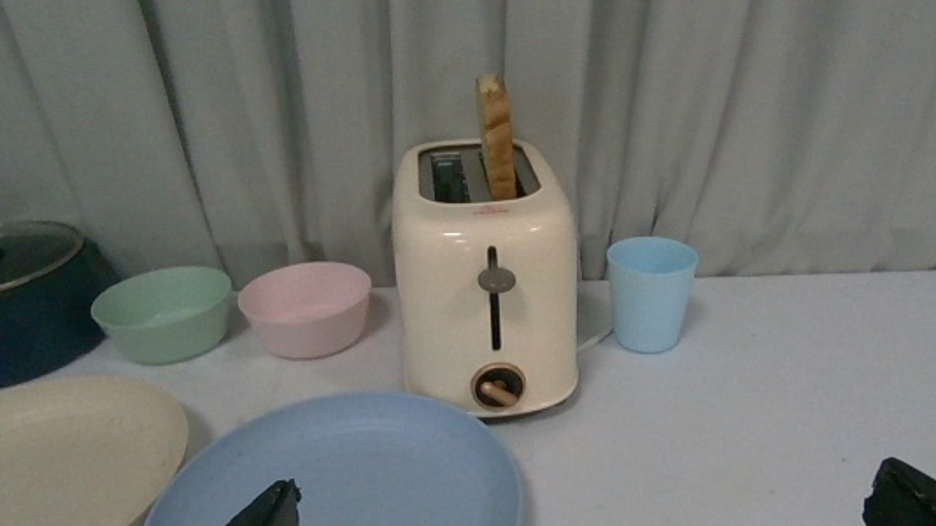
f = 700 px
| end effector to the toaster axial | 341mm |
| left or right the toaster | Left |
